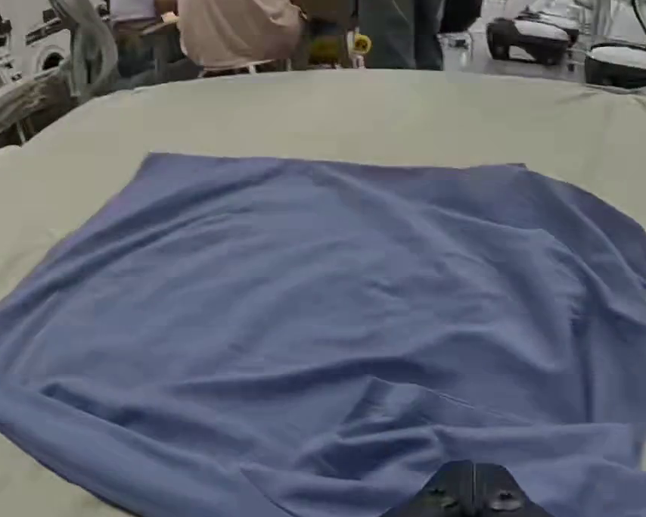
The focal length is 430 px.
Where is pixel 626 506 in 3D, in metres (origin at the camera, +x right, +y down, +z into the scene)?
(0.144, 0.130, 0.155)

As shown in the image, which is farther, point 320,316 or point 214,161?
point 214,161

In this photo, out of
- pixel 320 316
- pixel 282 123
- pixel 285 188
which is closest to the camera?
pixel 320 316

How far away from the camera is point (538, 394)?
227mm

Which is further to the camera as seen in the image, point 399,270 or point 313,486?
point 399,270

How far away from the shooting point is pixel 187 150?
0.67 m

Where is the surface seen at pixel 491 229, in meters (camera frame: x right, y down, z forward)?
(0.140, -0.025, 0.342)

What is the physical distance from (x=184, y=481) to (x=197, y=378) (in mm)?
74

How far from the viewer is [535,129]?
22.93 inches

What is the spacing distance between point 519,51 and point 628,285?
3589mm

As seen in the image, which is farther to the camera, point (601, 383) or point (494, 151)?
point (494, 151)

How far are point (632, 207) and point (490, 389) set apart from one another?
0.31m

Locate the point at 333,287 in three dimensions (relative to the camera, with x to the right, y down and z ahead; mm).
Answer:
(8, 22, 340)

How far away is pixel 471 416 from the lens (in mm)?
227

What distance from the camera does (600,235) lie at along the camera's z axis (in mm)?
303

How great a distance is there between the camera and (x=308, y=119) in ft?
2.34

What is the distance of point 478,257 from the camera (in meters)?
0.33

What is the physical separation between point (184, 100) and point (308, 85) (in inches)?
12.12

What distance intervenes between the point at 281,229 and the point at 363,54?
1114 mm

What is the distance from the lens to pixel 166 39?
64.42 inches

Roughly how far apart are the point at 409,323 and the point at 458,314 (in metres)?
0.04

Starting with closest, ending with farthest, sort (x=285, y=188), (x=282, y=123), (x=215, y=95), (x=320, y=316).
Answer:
(x=320, y=316), (x=285, y=188), (x=282, y=123), (x=215, y=95)

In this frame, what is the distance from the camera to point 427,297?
12.23 inches
